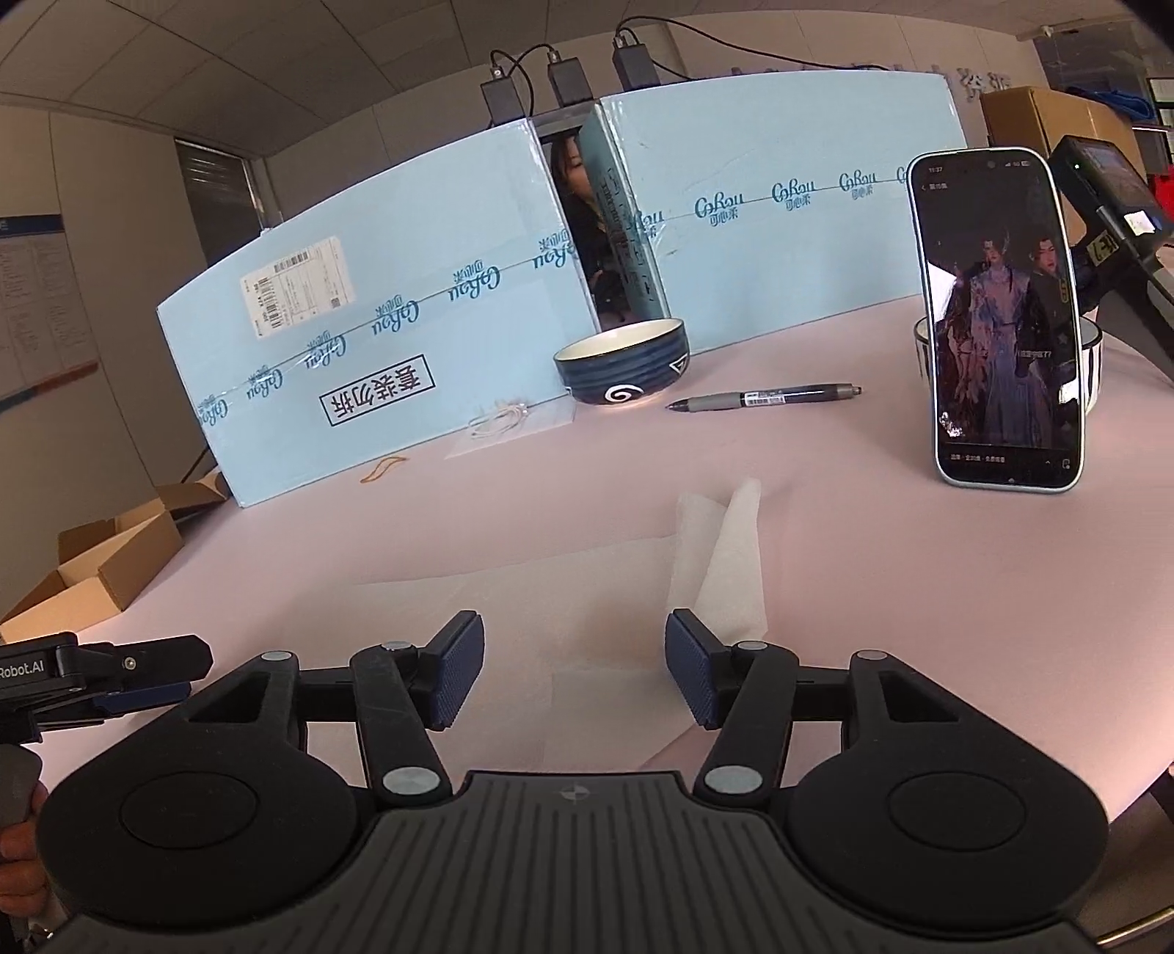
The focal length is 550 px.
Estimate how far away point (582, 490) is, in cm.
32.0
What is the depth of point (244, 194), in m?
3.178
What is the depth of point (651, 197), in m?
0.467
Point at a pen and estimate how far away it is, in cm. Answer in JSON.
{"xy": [813, 392], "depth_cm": 32.5}
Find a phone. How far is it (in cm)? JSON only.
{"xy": [992, 243], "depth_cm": 16.2}
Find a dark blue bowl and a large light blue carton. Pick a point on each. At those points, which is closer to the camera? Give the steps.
Dark blue bowl: at (617, 365), depth ≈ 40.6 cm
Large light blue carton: at (417, 299), depth ≈ 50.1 cm
Comparison: 40.6 < 50.1
Closer: dark blue bowl
